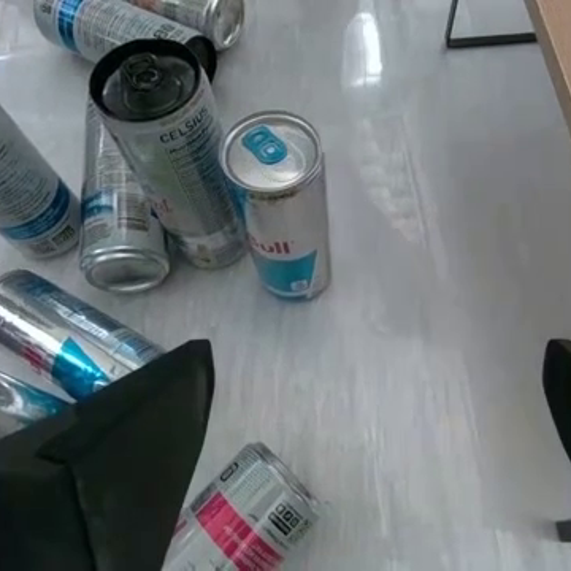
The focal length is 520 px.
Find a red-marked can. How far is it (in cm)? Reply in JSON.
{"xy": [248, 517], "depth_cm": 25.1}
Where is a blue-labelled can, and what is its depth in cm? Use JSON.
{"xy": [83, 349], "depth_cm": 30.0}
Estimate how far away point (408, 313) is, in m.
0.360
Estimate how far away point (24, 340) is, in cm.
30.7
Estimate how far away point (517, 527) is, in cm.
30.1
